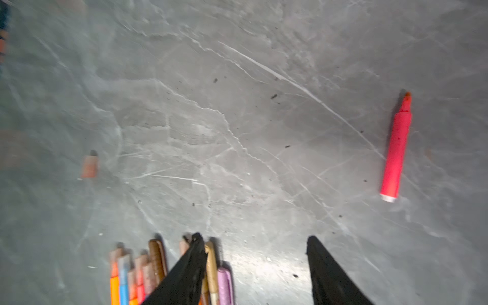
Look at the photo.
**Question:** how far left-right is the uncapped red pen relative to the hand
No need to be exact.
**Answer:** 163 millimetres to the right.

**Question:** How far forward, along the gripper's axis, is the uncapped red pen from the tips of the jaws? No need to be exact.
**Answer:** 113 millimetres.

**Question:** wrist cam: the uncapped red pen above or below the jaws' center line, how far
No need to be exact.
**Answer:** 1 millimetre up.

